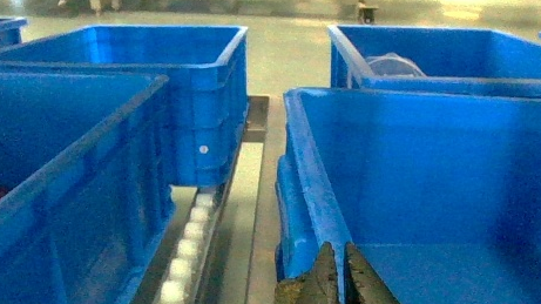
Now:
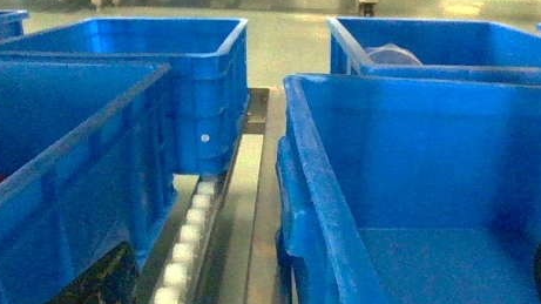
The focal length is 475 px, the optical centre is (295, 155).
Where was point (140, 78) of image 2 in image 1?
[137, 90]
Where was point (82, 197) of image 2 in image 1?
[76, 218]
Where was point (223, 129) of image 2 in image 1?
[222, 140]
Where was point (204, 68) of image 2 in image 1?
[203, 79]
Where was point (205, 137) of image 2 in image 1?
[204, 149]
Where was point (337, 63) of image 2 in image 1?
[337, 72]
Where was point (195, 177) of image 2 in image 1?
[193, 189]
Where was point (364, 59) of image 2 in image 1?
[364, 69]
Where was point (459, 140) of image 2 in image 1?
[462, 155]
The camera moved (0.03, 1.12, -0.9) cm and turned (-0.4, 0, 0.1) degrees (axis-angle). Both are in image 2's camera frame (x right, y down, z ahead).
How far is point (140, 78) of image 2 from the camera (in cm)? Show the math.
Match in image 1: (137, 90)
Lens distortion: small
With the camera's turn undone = (137, 90) rotated by (0.4, 0, -0.1) degrees = (137, 87)
Disparity in y = 87 - 78 = 9 px, too small to triangulate
Depth ≈ 54.0 cm
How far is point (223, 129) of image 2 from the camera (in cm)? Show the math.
Match in image 1: (222, 140)
Lens distortion: small
With the camera's turn undone = (222, 140) rotated by (0.4, 0, -0.1) degrees = (222, 137)
Disparity in y = 137 - 129 = 8 px, too small to triangulate
Depth ≈ 64.0 cm
